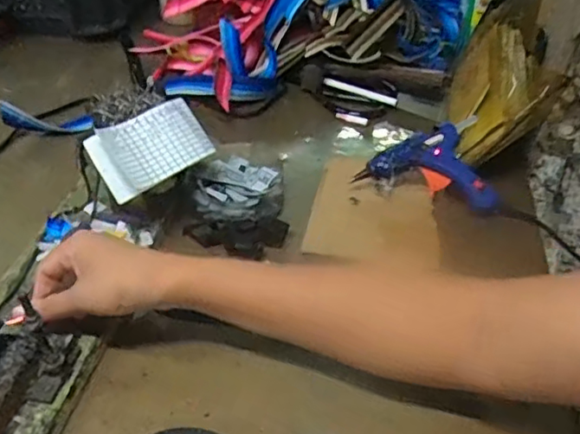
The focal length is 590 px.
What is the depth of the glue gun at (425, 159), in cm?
60.2
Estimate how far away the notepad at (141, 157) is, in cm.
52.1
